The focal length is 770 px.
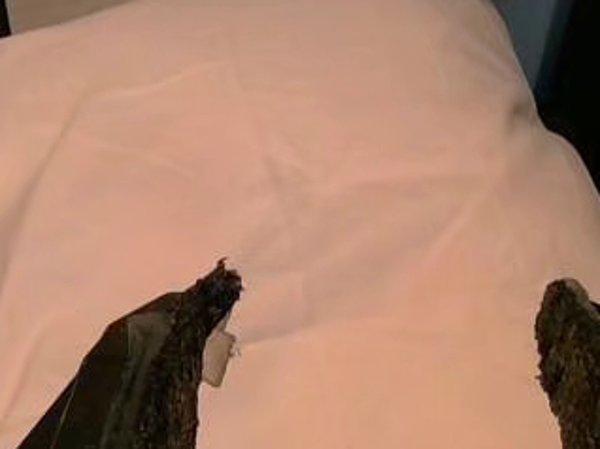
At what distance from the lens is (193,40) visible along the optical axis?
15.72 inches

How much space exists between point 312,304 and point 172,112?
0.130 meters

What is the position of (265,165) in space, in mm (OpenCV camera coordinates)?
(-15, -26, 334)

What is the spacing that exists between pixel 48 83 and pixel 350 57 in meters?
0.160

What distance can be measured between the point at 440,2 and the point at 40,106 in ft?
0.721

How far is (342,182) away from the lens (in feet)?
1.063

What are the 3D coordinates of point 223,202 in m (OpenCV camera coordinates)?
(-0.032, -0.009, 0.324)

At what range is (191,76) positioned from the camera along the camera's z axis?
37.8 centimetres

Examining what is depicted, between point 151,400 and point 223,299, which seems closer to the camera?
point 151,400

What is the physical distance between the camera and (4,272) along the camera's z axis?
323 millimetres

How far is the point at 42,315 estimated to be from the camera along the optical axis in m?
0.304

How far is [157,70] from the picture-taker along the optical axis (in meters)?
0.386

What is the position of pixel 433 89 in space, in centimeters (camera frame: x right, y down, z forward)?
(6.4, -6.5, 36.4)

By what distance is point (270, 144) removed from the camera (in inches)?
13.45

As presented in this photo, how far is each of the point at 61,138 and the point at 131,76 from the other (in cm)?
4.9

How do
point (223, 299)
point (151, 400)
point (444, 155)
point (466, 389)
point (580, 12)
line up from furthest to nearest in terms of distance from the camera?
point (580, 12)
point (444, 155)
point (466, 389)
point (223, 299)
point (151, 400)

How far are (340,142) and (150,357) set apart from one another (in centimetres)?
26.0

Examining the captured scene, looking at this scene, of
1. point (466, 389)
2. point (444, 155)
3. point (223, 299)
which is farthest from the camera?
point (444, 155)

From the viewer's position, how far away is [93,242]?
321 mm

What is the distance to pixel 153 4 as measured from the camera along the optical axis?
1.431 feet

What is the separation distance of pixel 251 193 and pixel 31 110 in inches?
5.63

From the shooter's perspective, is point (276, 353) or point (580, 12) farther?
point (580, 12)

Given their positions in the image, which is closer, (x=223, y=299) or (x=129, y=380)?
(x=129, y=380)
